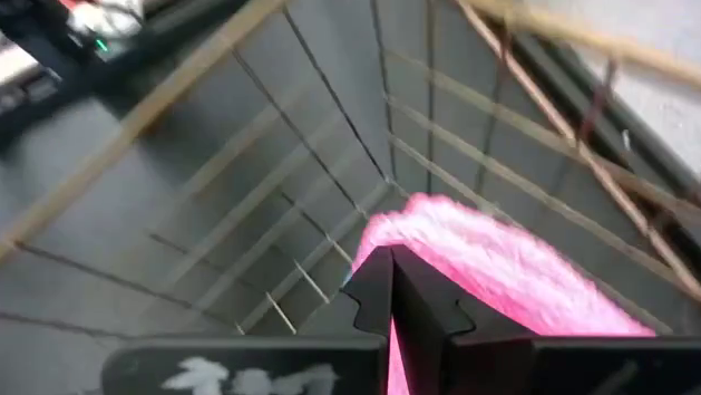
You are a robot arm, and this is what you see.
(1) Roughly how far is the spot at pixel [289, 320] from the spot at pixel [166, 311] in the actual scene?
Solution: Approx. 9.2 cm.
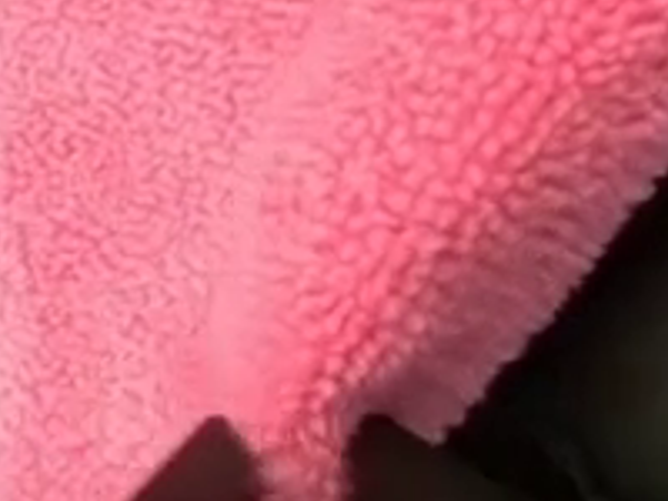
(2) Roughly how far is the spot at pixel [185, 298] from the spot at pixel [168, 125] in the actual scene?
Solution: Approx. 2.5 cm.
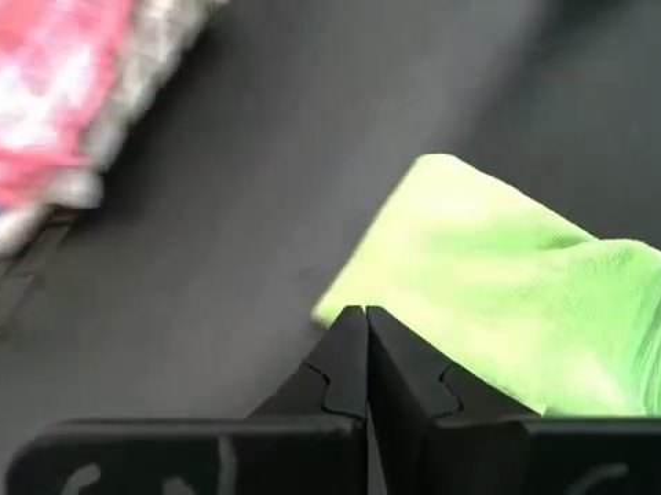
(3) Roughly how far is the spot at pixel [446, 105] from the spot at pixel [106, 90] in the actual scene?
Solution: Approx. 18.5 cm.
